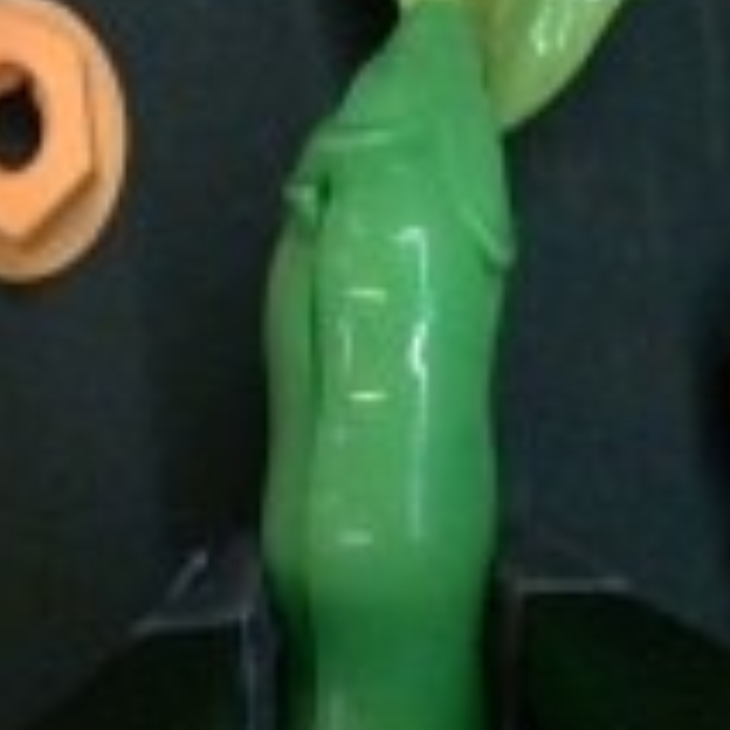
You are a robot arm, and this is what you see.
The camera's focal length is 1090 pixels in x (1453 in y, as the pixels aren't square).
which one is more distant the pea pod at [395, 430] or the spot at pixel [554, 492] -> The spot at pixel [554, 492]
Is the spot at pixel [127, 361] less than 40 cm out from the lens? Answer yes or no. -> Yes
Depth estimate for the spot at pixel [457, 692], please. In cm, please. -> Around 12 cm
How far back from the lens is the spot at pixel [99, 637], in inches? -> Around 7 in
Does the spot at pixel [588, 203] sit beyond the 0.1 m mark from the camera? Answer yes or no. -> Yes
